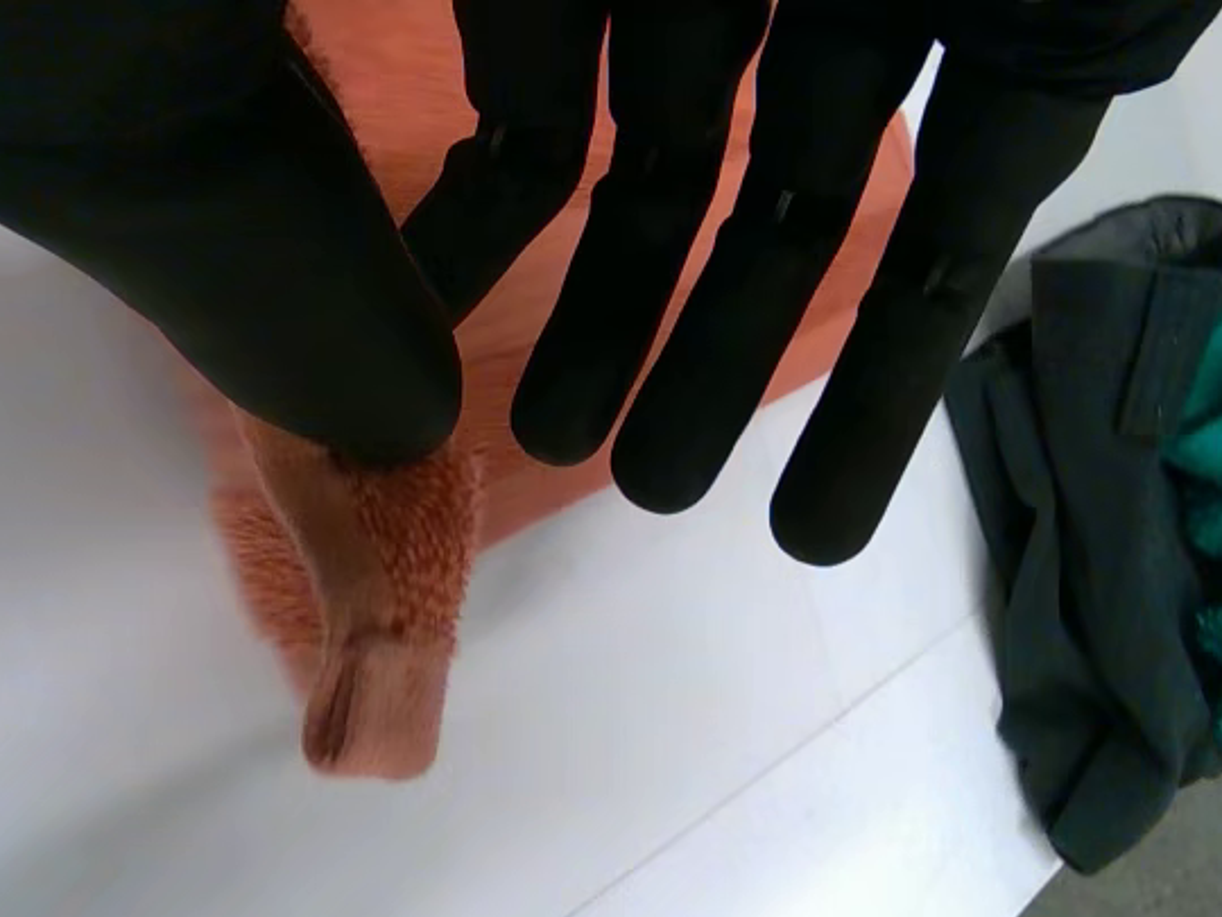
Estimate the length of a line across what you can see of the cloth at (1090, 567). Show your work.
True size ≈ 26.8 cm
Opposite edges: (1077, 868), (1107, 216)
Apparent size = √((1107 - 1077)² + (868 - 216)²) = 653 px
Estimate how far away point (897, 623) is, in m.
0.325
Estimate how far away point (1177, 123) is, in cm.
46.5
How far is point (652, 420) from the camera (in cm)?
13.4
